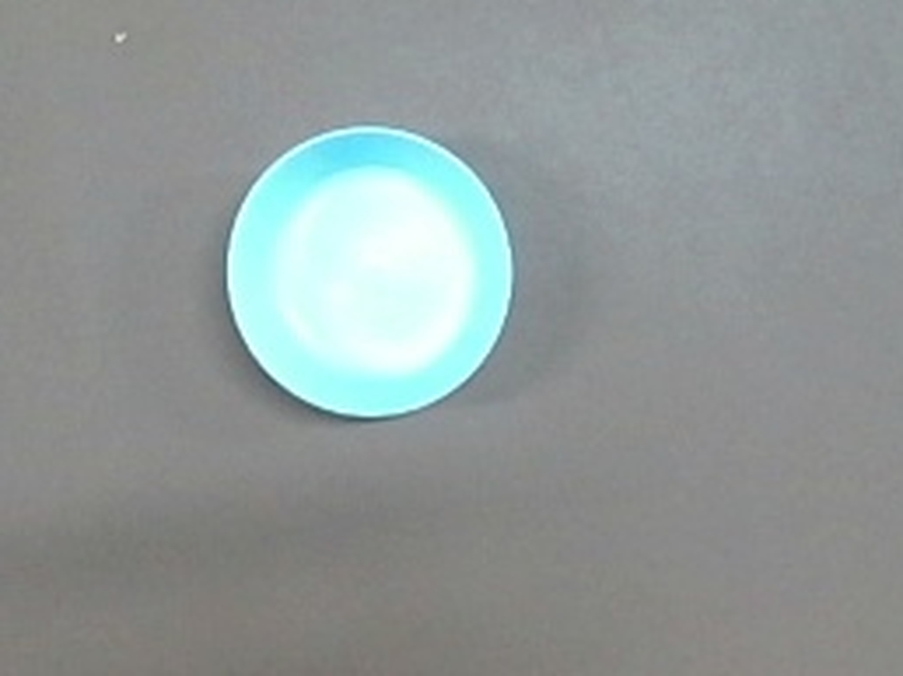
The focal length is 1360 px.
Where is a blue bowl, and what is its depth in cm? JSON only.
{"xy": [369, 264], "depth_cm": 60.2}
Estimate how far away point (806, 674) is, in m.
0.64
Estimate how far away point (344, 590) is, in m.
0.63
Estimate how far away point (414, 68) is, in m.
0.59
